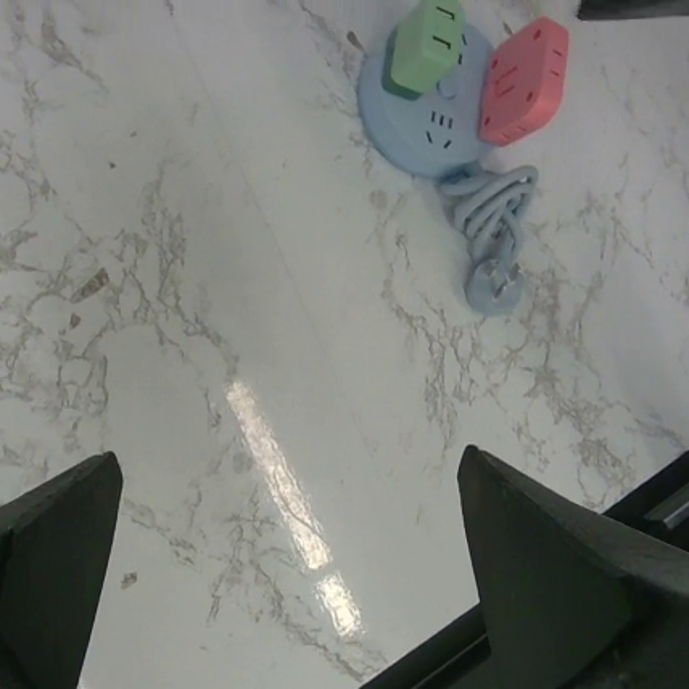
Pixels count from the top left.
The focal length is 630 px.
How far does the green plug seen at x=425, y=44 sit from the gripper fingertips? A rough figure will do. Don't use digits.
thirty centimetres
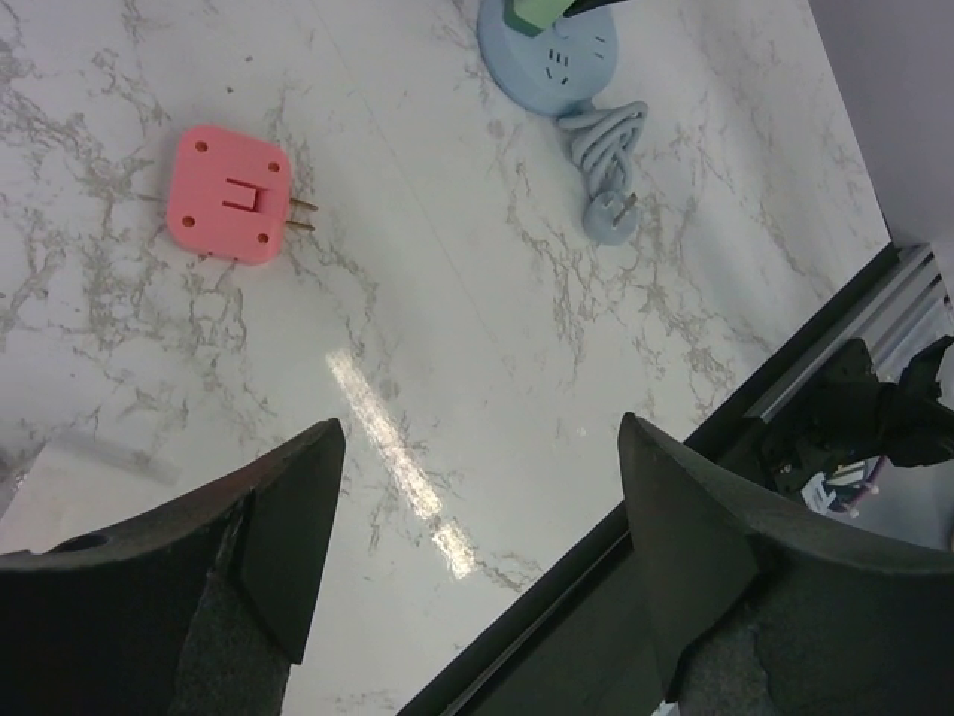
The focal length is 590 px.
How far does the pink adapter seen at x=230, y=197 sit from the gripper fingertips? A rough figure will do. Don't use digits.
twenty-two centimetres
